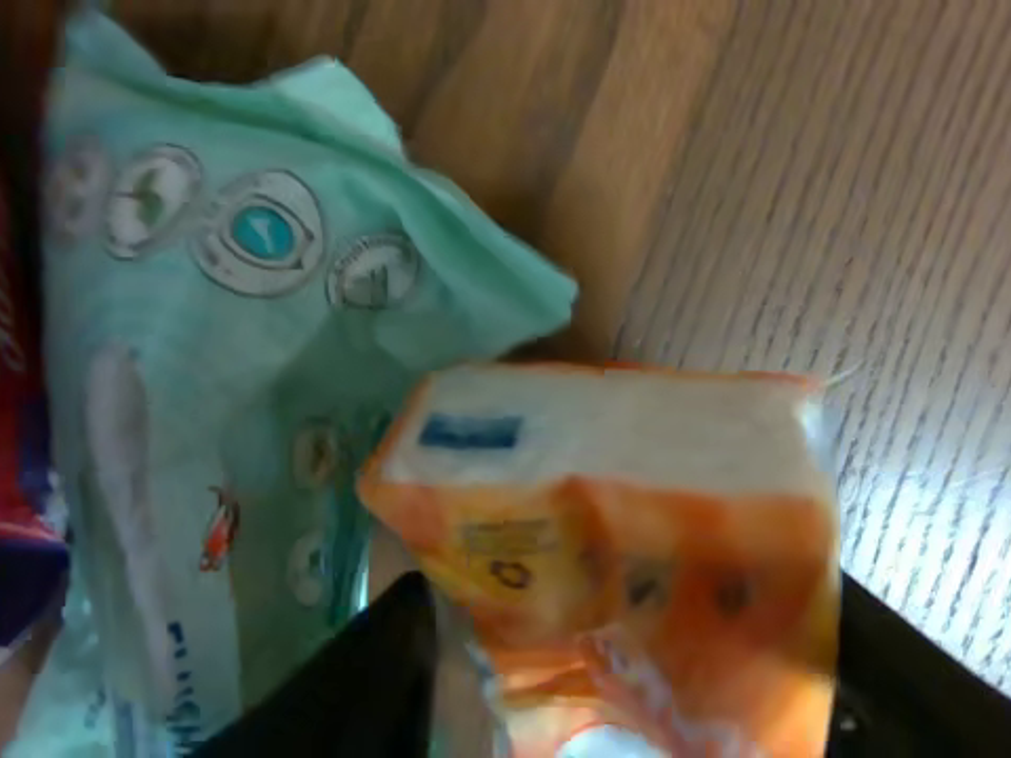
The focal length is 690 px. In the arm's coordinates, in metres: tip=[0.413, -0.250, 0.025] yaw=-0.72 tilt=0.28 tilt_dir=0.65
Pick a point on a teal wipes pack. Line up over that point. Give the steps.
Teal wipes pack: at (249, 316)
Spot straight below the gripper: (596, 626)
Gap right in the image ~ -0.045 m
Gap up in the image ~ 0.043 m
Image right, in the arm's axes = (cos(yaw), sin(yaw)) = (cos(-0.72), sin(-0.72)) = (0.752, -0.659)
Image up, in the arm's axes = (-sin(yaw), cos(yaw)) = (0.659, 0.752)
Move = gap right * image right + gap up * image up = -0.045 * (0.752, -0.659) + 0.043 * (0.659, 0.752) = (-0.006, 0.062) m
New position = tip + move = (0.413, -0.250) + (-0.006, 0.062) = (0.407, -0.188) m
Length of the move = sqrt((-0.006)**2 + 0.062**2) = 0.062 m
Lined up before moving (within 0.02 m)? 0.062 >= 0.02, so no
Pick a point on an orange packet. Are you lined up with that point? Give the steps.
Orange packet: at (626, 529)
Spot straight below the gripper: (596, 626)
Gap right in the image ~ 0.001 m
Gap up in the image ~ 0.023 m
Image right, in the arm's axes = (cos(yaw), sin(yaw)) = (cos(-0.72), sin(-0.72)) = (0.752, -0.659)
Image up, in the arm's axes = (-sin(yaw), cos(yaw)) = (0.659, 0.752)
Move = gap right * image right + gap up * image up = 0.001 * (0.752, -0.659) + 0.023 * (0.659, 0.752) = (0.016, 0.017) m
New position = tip + move = (0.413, -0.250) + (0.016, 0.017) = (0.429, -0.233) m
Length of the move = sqrt(0.016**2 + 0.017**2) = 0.023 m
Lined up (within 0.02 m)? 0.023 >= 0.02, so no
